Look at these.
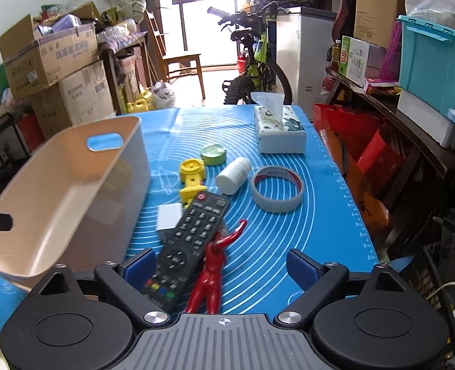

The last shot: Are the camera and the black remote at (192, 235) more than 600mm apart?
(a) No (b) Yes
(a) No
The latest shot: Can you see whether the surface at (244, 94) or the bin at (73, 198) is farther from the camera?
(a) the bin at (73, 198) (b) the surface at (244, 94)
(b) the surface at (244, 94)
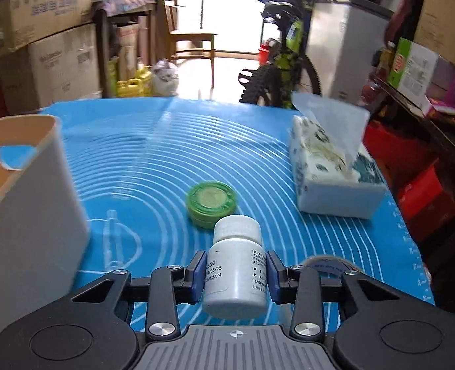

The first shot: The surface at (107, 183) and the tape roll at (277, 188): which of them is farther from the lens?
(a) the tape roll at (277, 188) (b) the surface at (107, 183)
(a) the tape roll at (277, 188)
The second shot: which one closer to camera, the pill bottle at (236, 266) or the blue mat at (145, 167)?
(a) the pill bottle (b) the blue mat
(a) the pill bottle
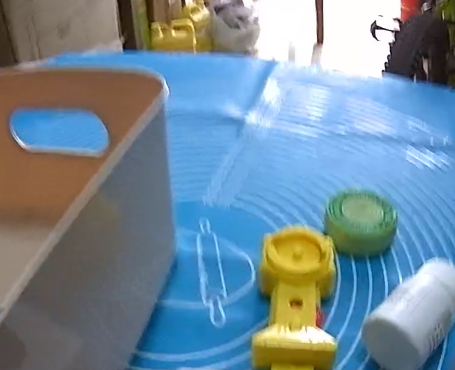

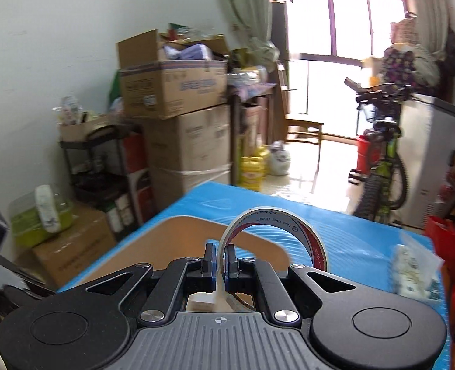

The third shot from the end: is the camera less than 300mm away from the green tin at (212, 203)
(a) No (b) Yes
(b) Yes
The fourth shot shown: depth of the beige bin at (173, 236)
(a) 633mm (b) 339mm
(b) 339mm
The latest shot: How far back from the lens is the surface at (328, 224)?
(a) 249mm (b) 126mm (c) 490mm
(c) 490mm
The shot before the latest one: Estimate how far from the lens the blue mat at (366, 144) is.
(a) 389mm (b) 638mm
(a) 389mm
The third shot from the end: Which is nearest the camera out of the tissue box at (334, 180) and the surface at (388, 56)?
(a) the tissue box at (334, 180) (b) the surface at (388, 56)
(a) the tissue box at (334, 180)
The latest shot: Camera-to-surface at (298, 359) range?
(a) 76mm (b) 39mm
(b) 39mm
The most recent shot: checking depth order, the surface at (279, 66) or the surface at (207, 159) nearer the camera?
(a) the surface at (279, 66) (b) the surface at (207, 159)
(b) the surface at (207, 159)
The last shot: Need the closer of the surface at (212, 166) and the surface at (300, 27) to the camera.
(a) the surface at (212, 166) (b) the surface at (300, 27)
(a) the surface at (212, 166)
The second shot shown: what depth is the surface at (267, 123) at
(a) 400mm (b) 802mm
(a) 400mm
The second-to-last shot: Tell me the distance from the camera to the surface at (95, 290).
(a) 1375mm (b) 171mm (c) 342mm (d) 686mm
(b) 171mm
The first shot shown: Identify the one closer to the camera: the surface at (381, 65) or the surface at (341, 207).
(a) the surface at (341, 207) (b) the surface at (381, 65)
(a) the surface at (341, 207)
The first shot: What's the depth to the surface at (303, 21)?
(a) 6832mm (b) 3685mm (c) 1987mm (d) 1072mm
(d) 1072mm
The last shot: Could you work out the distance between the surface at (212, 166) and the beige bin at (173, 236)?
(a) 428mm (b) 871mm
(b) 871mm
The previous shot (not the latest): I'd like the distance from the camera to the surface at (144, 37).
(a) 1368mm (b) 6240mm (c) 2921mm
(a) 1368mm
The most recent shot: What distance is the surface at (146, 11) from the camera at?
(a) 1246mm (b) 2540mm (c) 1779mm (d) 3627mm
(a) 1246mm
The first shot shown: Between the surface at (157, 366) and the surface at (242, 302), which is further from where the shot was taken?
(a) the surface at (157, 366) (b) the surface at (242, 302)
(b) the surface at (242, 302)
